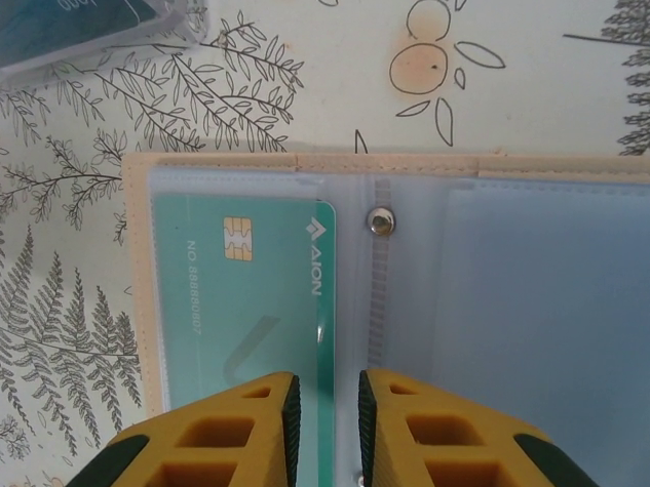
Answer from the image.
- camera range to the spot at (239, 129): 112 millimeters.
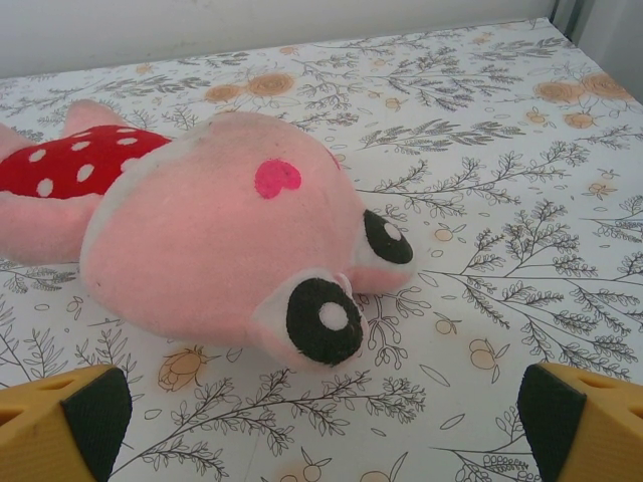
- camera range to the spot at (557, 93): 292 millimeters.
